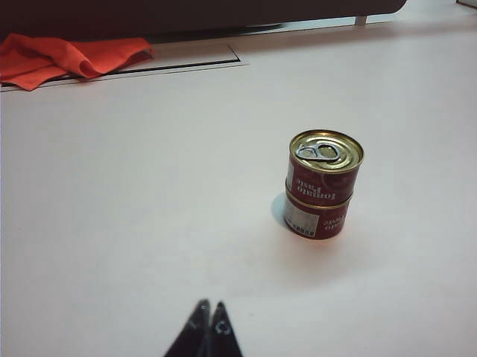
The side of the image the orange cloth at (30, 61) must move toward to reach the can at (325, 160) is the right.
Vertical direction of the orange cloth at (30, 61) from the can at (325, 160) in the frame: up
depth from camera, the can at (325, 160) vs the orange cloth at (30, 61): closer
